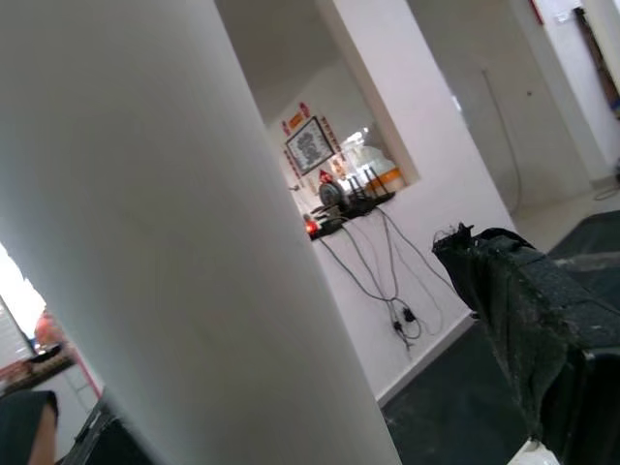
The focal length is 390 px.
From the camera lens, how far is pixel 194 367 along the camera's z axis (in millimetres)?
62

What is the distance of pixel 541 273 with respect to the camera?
0.239 ft

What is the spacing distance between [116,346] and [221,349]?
0.017 metres

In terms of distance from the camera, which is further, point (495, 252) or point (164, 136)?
point (495, 252)

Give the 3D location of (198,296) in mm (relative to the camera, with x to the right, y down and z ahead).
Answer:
(-18, 11, 63)

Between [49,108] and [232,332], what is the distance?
0.137 ft

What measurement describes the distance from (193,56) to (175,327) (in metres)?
0.043

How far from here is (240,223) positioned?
6.7 centimetres

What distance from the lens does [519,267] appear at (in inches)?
2.97

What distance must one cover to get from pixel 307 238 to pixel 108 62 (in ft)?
0.147

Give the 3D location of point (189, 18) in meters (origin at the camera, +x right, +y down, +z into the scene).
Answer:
(-0.018, -0.032, 0.059)

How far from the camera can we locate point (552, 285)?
6.9cm

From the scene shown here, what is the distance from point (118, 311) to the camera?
0.199 feet

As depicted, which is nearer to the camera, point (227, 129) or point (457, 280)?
point (227, 129)

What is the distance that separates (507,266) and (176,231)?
0.063m

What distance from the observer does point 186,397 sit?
0.064m

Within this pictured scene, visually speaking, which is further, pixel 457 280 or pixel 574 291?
pixel 457 280

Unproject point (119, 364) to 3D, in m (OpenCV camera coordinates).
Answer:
(-0.032, 0.023, 0.065)

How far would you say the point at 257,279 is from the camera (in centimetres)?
6.9

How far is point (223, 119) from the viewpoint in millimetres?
65
